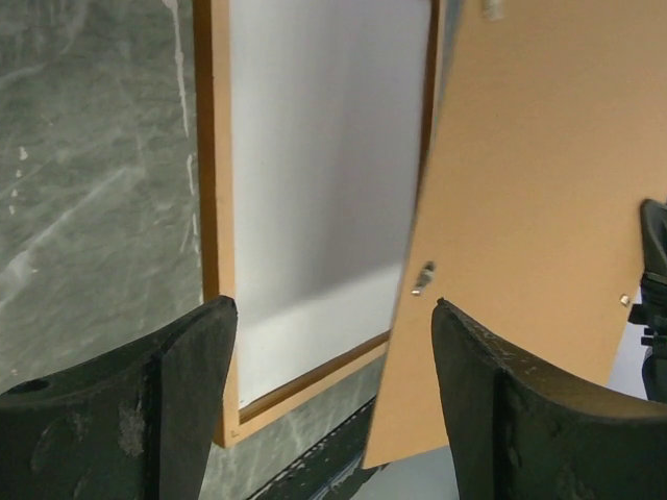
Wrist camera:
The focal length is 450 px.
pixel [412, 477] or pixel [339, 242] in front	Pixel [339, 242]
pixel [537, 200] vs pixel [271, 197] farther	Pixel [271, 197]
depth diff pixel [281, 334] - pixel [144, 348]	32.4 cm
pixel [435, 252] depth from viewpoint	27.1 cm
